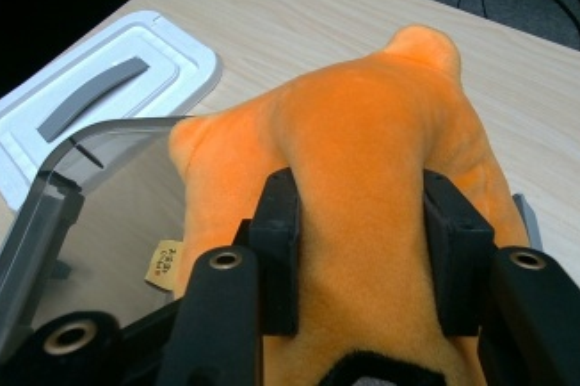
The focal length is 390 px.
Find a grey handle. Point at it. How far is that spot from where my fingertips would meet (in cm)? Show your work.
Where the fingertips would meet: at (351, 194), depth ≈ 11.2 cm
Grey handle: at (132, 68), depth ≈ 41.3 cm
Ahead = object depth - fingertip depth = 41.3 - 11.2 = 30.1 cm
Right of the fingertips ≈ -21.1 cm
Down from the fingertips ≈ -11.8 cm
Straight-line distance = √(ahead² + right² + down²) = √(30.1² + (-21.1)² + (-11.8)²) = 38.6 cm
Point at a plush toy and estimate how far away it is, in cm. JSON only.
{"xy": [370, 121], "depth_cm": 9.3}
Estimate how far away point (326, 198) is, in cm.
8.5
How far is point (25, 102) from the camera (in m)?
0.419
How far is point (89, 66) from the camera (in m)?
0.433
